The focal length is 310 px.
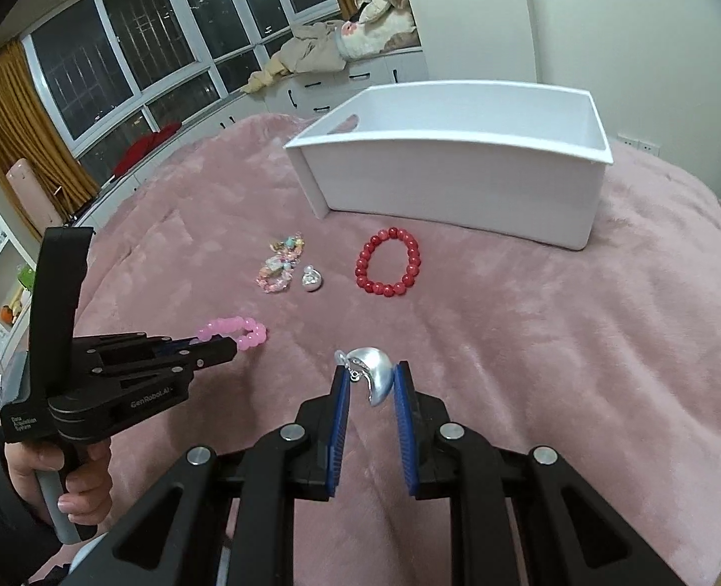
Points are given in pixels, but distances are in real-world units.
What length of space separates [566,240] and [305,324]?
0.768 ft

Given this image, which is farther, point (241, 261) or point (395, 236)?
point (241, 261)

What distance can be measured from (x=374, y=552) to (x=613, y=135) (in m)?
1.24

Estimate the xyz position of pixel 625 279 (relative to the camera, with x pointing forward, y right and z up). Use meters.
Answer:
(0.169, 0.201, 0.011)

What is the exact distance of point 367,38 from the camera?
3.533 feet

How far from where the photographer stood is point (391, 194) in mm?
280

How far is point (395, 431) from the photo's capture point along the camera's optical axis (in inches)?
6.89

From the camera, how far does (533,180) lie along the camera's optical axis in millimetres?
185

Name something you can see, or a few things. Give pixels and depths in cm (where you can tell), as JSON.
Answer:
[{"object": "white open box", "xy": [453, 173], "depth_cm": 22.1}, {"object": "pink bead bracelet", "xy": [234, 332]}, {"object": "silver earring", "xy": [376, 370], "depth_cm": 12.1}]

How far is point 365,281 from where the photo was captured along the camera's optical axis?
26.9cm

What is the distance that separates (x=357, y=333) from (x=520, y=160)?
178 millimetres

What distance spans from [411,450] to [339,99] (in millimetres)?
1842

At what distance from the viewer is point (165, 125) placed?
1816 mm

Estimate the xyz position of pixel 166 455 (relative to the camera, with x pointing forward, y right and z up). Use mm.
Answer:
(210, -179, -148)

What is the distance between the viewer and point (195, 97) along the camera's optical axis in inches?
75.28

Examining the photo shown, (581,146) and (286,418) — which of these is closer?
(286,418)

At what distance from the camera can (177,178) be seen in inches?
23.18
